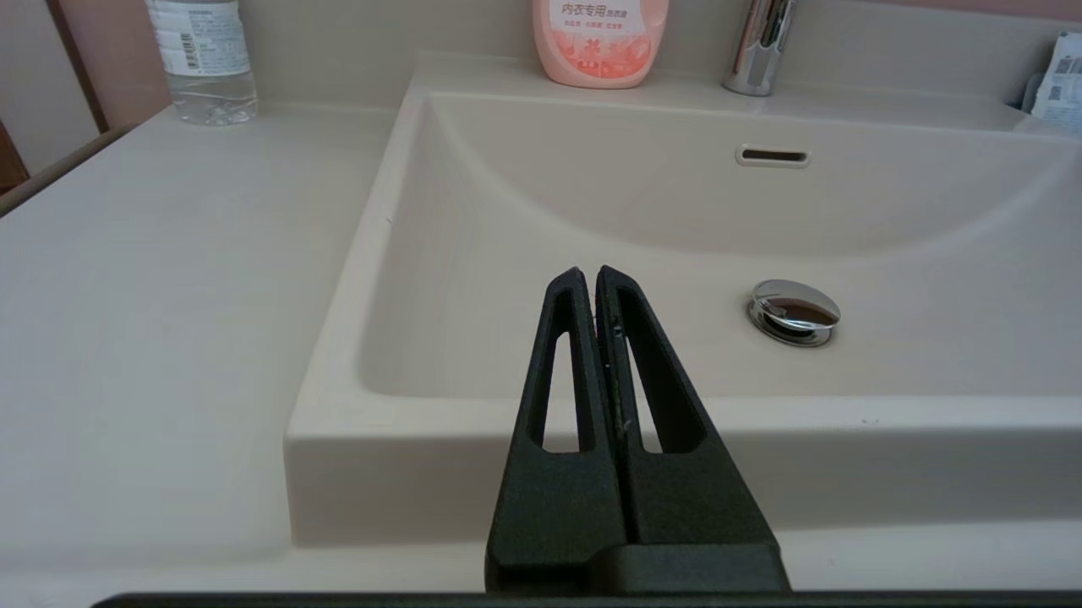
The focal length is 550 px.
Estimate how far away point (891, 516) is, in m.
0.212
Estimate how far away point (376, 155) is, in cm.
43.6
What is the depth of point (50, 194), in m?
0.353
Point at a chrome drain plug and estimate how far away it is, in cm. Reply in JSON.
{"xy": [795, 313], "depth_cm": 41.0}
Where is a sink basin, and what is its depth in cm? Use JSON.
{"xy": [899, 429], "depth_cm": 18.3}
